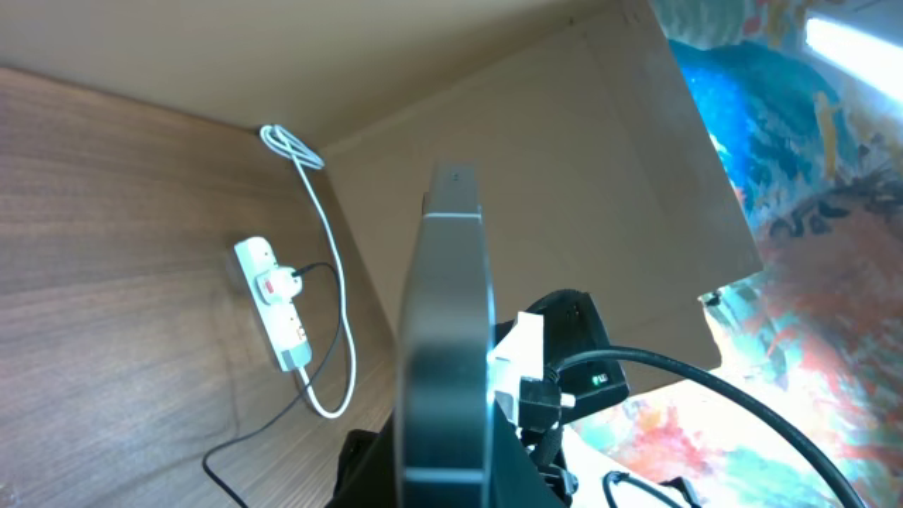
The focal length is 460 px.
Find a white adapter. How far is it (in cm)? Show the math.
Position in the image: (274, 284)
Edges: (257, 238), (305, 365)
Size in pixels = √((305 - 257)² + (365 - 238)²) = 136 px
True size ≈ 20.3 cm
Distance = focal length · true size / size in pixels = 460 · 20.3 / 136 = 68.7 cm
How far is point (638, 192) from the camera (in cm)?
92.5
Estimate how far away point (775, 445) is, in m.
2.21
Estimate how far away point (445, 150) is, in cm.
101.2
